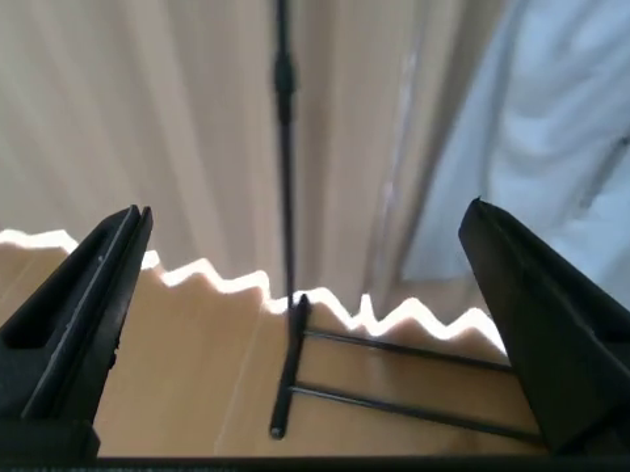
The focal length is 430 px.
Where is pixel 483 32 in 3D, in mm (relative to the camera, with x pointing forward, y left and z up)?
(651, -241, 296)

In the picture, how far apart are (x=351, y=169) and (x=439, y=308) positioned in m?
0.496

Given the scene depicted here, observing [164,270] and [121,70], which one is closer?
[121,70]

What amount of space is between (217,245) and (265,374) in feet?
1.245

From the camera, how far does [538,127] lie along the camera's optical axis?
2.039ft

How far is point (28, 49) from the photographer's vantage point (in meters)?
0.827

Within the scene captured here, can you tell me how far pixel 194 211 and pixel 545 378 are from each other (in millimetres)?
1100

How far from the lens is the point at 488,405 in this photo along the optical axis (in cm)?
110.5

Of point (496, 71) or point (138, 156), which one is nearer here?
point (496, 71)

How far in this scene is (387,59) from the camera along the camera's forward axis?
2.296ft

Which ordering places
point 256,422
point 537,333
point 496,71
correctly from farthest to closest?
1. point 256,422
2. point 496,71
3. point 537,333

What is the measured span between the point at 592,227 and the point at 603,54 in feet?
0.693

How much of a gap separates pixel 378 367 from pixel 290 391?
0.241 metres

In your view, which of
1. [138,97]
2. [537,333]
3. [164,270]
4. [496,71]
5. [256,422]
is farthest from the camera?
[164,270]

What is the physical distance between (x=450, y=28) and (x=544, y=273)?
1.896 feet

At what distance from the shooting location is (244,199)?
3.500 feet

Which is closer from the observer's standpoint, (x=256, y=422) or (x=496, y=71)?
(x=496, y=71)

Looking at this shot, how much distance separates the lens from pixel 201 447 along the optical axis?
3.353 feet

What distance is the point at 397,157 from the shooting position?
827mm

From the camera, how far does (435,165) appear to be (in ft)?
2.730

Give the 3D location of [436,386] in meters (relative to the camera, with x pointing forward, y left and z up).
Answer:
(1.134, -0.303, -0.381)

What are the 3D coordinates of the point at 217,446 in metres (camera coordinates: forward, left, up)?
(1.024, 0.238, -0.507)

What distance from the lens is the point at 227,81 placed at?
2.673 ft
